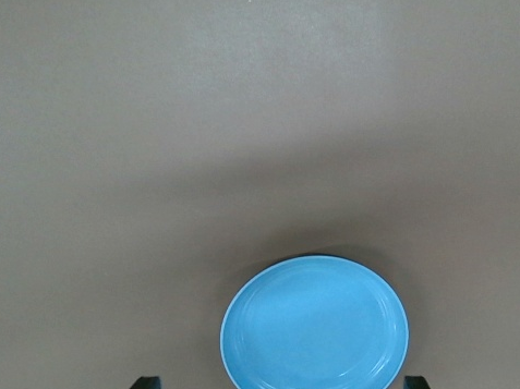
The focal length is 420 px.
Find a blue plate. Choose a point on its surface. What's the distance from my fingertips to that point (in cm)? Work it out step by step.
Where the fingertips would meet: at (283, 386), depth ≈ 16.4 cm
Blue plate: at (314, 330), depth ≈ 46.1 cm
Forward = object depth - fingertip depth = 46.1 - 16.4 = 29.7 cm
Right of the fingertips ≈ 1.6 cm
Down from the fingertips ≈ 5.1 cm
Total distance = sqrt(forward^2 + right^2 + down^2) = sqrt(29.7^2 + 1.6^2 + 5.1^2) = 30.2 cm
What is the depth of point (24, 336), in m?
0.446
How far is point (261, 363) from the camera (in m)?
0.465
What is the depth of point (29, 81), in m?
0.372
